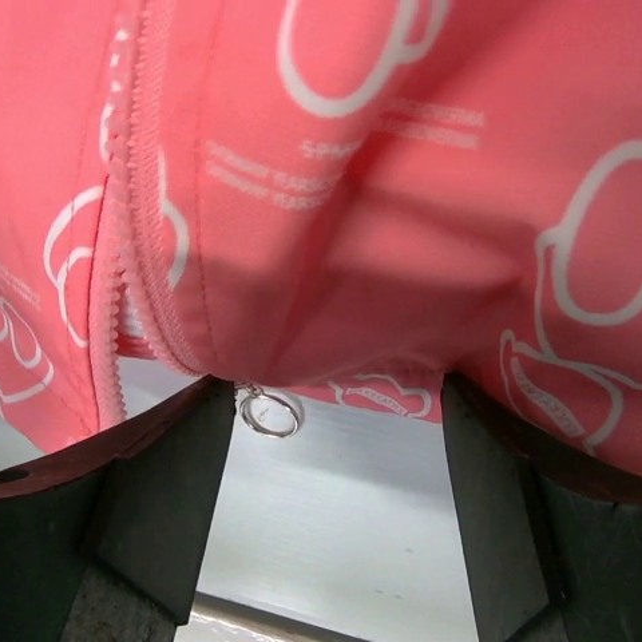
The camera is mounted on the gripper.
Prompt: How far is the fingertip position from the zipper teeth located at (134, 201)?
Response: 7.5 cm.

